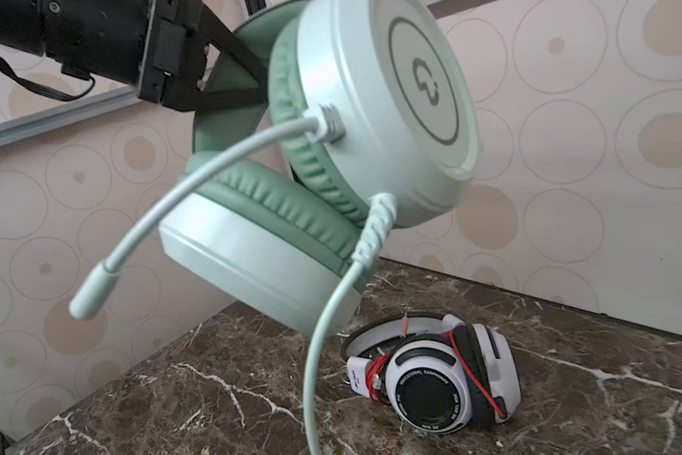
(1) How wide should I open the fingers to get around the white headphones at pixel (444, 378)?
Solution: ~0.187m.
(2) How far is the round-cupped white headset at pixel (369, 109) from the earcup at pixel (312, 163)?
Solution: ~0.028m.
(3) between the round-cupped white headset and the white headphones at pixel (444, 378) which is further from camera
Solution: The white headphones.
